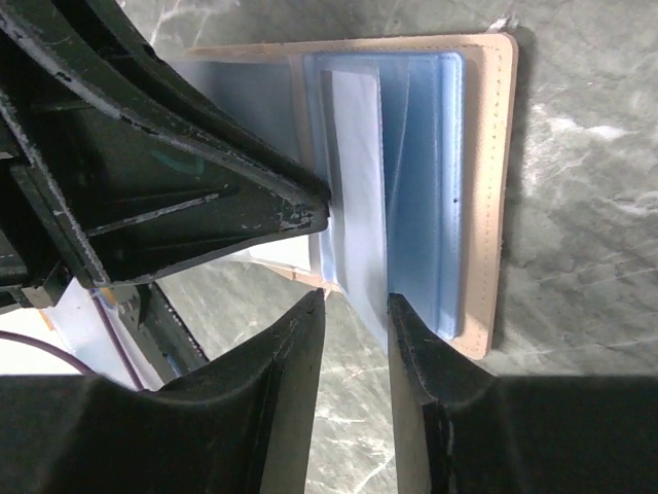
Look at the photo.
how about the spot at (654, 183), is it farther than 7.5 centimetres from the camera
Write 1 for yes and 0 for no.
1
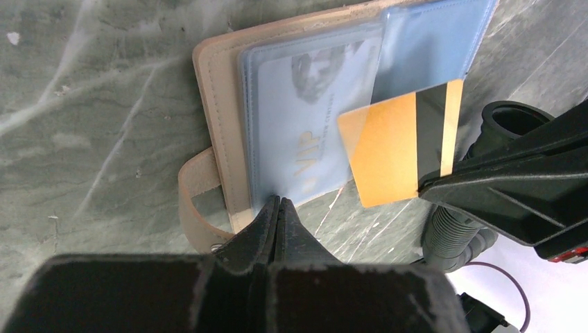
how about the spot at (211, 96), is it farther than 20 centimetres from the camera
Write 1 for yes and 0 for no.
0
